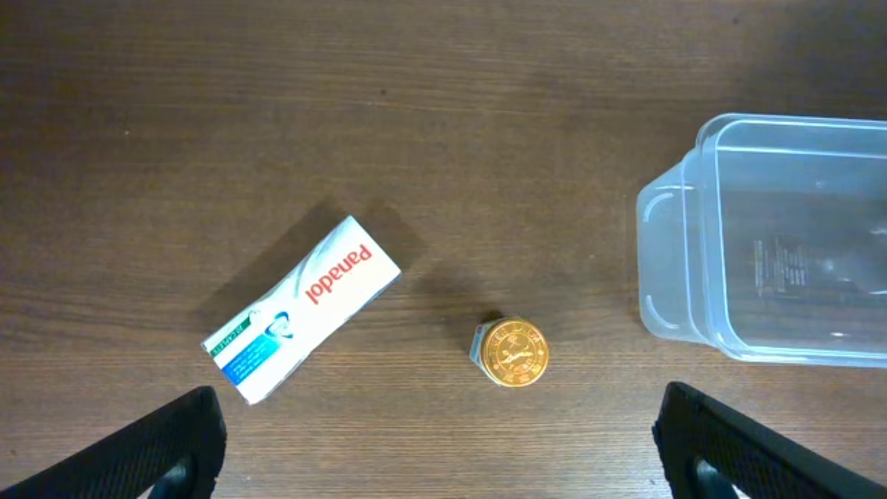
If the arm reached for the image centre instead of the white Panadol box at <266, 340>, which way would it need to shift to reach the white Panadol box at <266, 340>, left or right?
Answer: Left.
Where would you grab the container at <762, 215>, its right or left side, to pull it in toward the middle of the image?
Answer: Left.
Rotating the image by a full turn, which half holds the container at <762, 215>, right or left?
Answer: Right.
